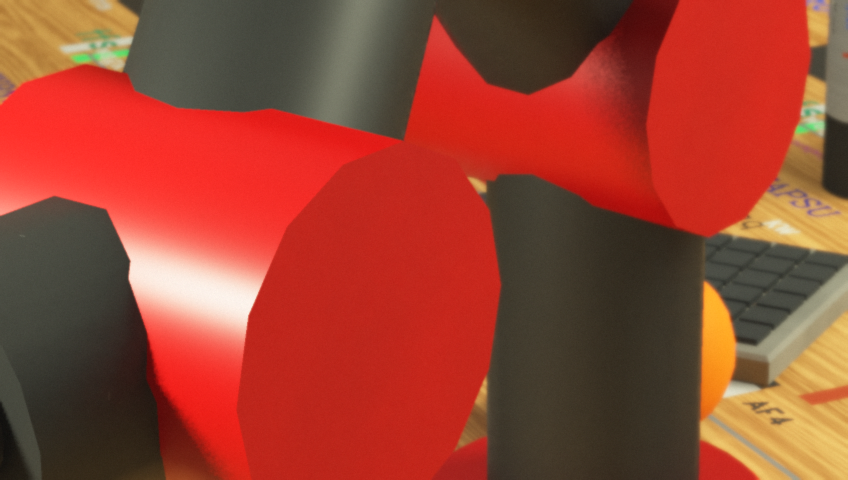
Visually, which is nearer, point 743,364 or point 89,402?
point 89,402

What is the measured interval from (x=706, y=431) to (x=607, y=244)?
0.722 ft

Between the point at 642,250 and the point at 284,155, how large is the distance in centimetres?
27.8

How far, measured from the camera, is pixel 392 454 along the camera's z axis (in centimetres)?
63.5

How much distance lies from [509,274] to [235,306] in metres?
0.303

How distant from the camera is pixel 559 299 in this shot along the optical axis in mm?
869

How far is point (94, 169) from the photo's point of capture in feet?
2.041

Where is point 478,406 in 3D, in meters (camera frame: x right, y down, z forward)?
(0.022, 0.068, 1.084)

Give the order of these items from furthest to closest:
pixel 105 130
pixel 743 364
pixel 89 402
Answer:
pixel 743 364 > pixel 105 130 > pixel 89 402

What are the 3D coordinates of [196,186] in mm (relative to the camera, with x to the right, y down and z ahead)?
(-52, -12, 606)

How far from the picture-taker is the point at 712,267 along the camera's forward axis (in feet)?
3.874

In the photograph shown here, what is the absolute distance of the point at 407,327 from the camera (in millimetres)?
629

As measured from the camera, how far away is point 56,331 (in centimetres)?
59.1

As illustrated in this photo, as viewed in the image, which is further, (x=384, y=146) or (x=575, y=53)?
(x=575, y=53)

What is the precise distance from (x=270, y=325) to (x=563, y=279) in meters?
0.289

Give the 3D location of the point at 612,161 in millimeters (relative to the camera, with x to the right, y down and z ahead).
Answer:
(59, -24, 826)

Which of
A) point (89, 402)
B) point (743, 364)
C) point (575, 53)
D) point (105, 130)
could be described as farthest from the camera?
point (743, 364)

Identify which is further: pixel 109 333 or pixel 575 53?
pixel 575 53

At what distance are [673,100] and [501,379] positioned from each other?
0.426 ft

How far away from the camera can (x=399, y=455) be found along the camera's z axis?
0.638 metres

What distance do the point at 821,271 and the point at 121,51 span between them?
0.545 metres

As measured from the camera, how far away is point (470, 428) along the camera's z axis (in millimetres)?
1064

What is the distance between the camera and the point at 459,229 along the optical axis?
63.7cm
